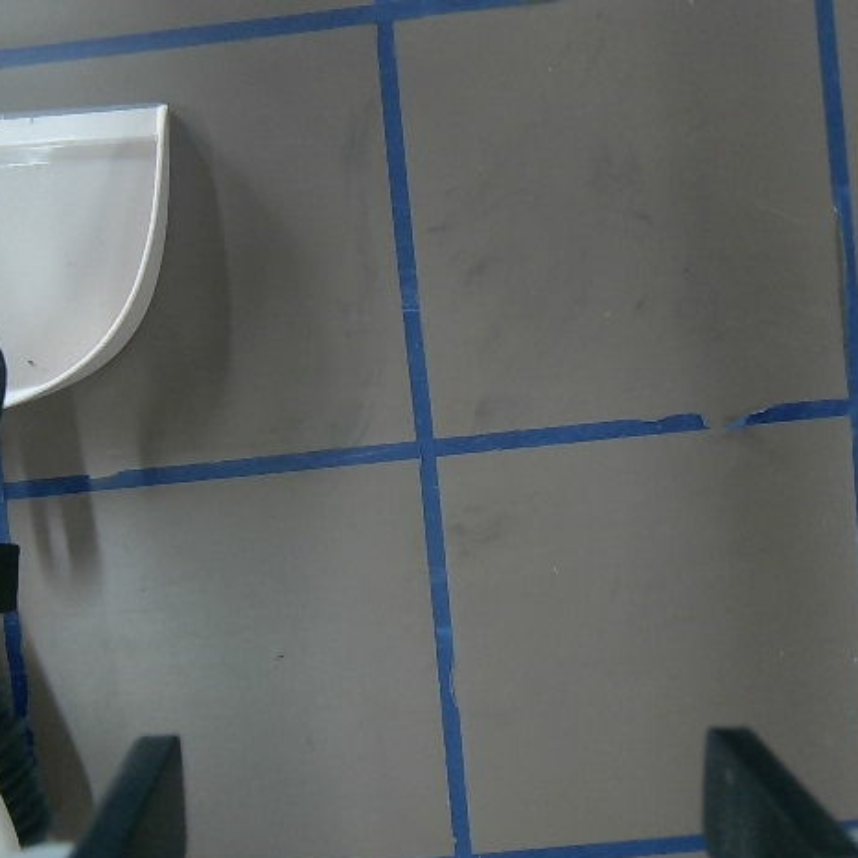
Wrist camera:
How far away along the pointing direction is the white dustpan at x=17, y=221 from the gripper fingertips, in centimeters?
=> 32.2 centimeters
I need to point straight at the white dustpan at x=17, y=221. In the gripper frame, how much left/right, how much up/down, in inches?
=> 8.3 inches left, then 5.9 inches up
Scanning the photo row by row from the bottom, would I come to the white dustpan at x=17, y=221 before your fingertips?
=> no
